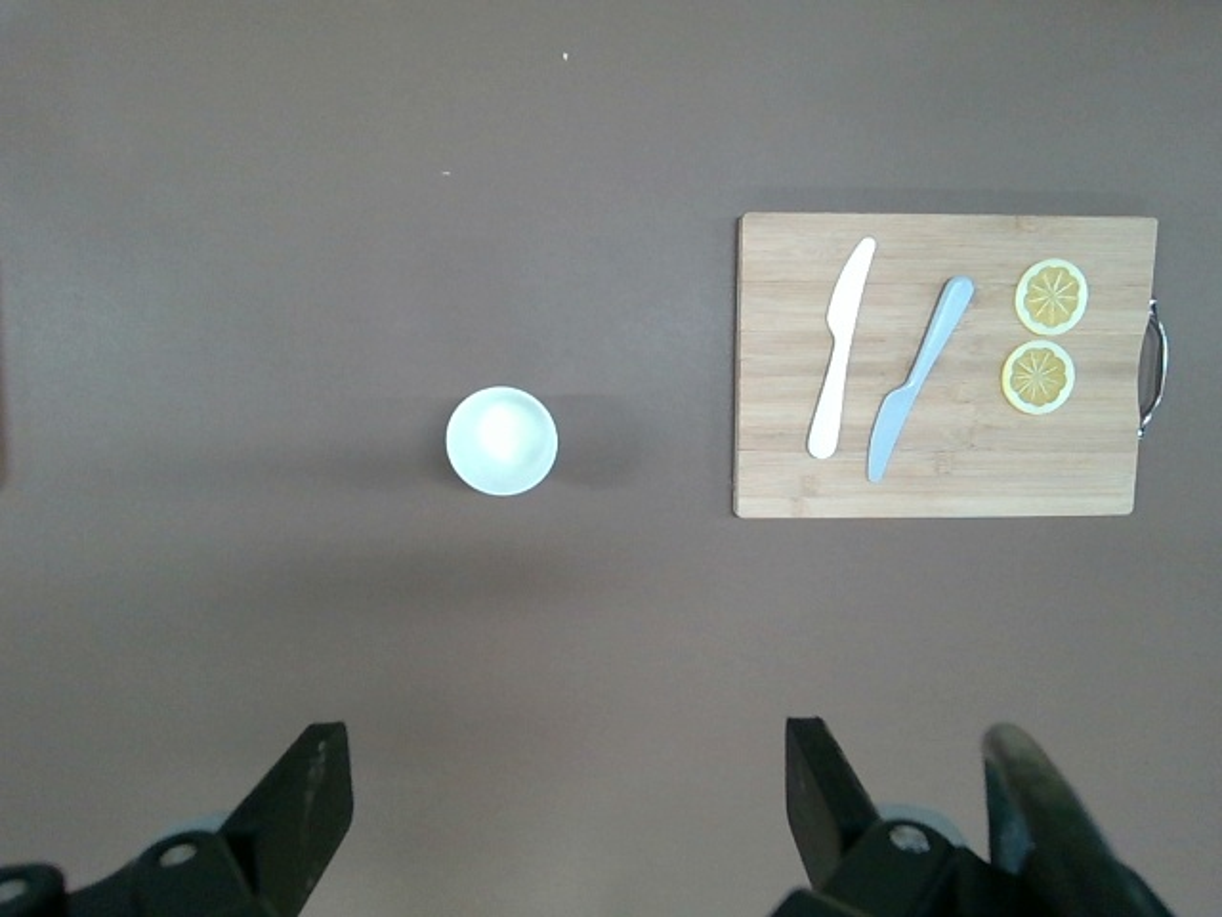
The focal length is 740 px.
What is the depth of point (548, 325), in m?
0.584
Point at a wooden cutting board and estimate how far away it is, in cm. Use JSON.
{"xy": [974, 457], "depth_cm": 58.8}
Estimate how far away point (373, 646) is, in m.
0.610
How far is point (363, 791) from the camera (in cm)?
62.3
